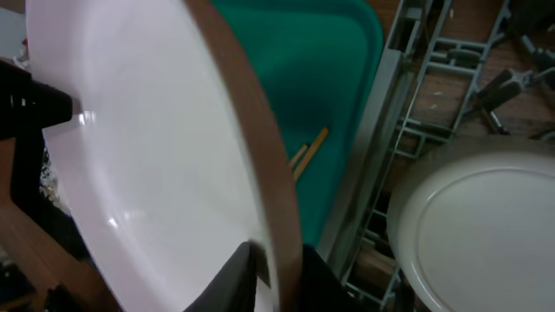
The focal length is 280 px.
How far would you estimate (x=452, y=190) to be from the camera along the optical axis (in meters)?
0.142

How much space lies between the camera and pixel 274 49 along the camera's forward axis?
297 mm

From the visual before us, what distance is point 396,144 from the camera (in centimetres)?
22.6

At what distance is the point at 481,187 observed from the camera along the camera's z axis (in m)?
0.135

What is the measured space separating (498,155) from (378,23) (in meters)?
0.152

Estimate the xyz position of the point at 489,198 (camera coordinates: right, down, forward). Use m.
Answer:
(0.103, 0.021, 0.134)

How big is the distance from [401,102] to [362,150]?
0.180ft

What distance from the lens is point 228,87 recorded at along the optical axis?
59 mm

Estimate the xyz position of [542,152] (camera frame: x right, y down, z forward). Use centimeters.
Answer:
(12.7, -0.1, 13.2)

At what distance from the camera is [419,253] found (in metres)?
0.151

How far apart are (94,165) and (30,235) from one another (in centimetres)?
56.5

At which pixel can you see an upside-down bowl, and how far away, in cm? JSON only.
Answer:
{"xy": [486, 234], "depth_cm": 13.6}

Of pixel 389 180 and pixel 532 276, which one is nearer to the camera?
pixel 532 276

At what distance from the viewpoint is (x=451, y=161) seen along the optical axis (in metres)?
0.146

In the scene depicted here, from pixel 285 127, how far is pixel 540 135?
0.200 m

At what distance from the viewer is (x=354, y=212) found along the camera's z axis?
0.188 m

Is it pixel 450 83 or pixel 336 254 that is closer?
pixel 336 254

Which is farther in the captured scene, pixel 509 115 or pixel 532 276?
pixel 509 115
